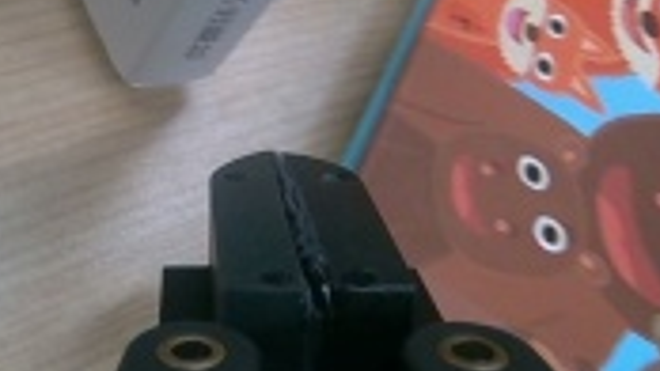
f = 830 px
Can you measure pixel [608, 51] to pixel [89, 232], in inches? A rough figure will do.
Roughly 5 in in a straight line.
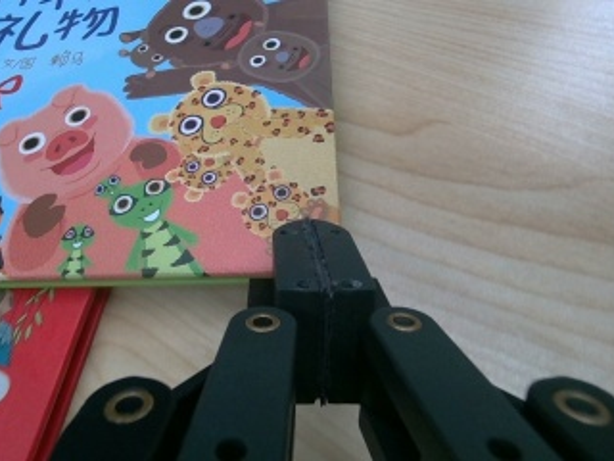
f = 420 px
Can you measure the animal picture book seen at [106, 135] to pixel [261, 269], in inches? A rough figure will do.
Roughly 3 in in a straight line.
